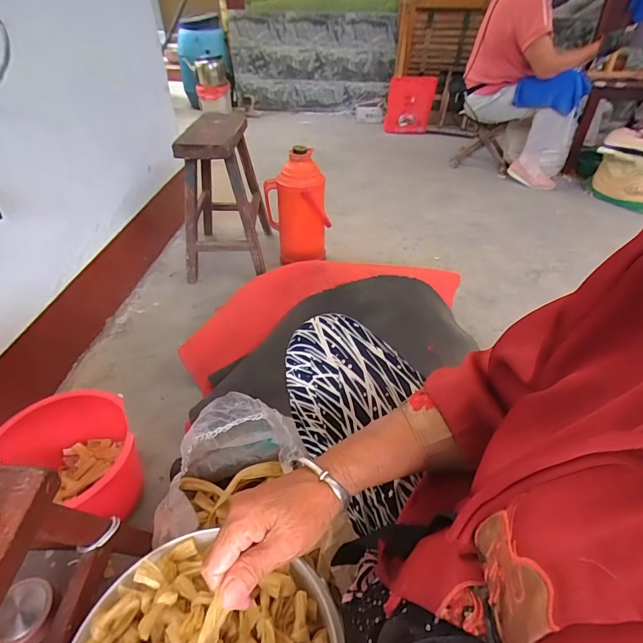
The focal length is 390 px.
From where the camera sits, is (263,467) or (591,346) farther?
(263,467)

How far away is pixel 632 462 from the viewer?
138mm

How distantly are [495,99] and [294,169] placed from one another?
1.507 metres

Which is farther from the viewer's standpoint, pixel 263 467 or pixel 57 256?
pixel 57 256

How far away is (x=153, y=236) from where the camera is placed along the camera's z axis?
5.047 feet

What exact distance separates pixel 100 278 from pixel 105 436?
628mm

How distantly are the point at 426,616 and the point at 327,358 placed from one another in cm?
27.0

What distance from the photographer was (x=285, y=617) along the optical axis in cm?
41.0

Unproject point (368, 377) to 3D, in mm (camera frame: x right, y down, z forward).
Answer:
(52, 63, 436)

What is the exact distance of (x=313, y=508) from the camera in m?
0.297

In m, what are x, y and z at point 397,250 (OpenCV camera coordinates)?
(0.296, -0.275, 1.518)

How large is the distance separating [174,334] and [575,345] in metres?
1.066

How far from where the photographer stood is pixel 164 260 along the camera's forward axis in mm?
1410

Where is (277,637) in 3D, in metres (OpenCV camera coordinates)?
(-0.043, 0.309, 0.381)

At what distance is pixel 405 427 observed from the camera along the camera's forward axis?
33.9 cm

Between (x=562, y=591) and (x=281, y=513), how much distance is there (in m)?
0.199

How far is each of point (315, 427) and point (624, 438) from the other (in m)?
0.347

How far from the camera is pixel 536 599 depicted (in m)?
0.135

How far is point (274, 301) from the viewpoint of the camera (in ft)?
3.107

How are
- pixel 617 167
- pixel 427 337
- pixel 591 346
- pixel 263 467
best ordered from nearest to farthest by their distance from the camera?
pixel 591 346, pixel 263 467, pixel 427 337, pixel 617 167

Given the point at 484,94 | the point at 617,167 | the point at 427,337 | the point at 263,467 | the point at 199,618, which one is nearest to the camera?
the point at 199,618

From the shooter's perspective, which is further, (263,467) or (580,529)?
(263,467)

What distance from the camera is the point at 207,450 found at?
0.677m
